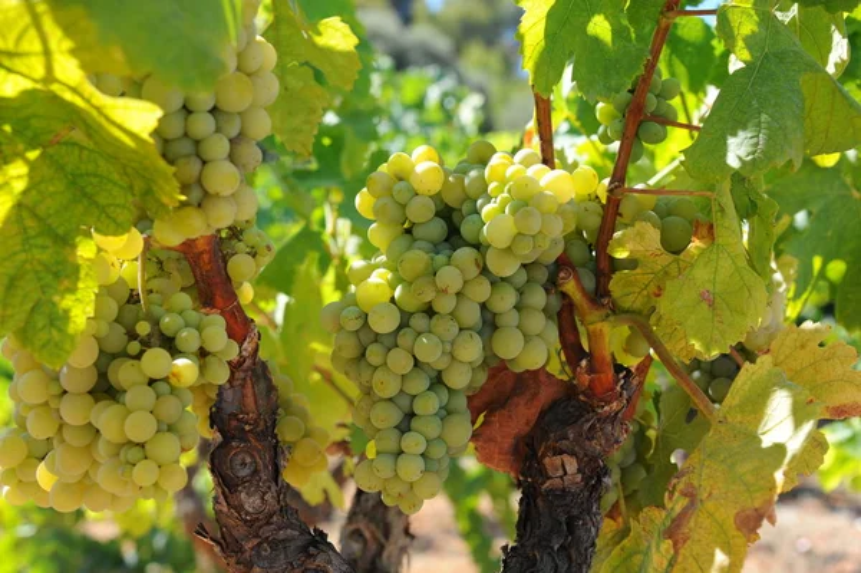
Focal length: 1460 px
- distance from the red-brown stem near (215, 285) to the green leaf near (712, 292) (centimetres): 25.2
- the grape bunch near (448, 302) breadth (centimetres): 11.1
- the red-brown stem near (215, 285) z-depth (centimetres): 71.5
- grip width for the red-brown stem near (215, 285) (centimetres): 1.7
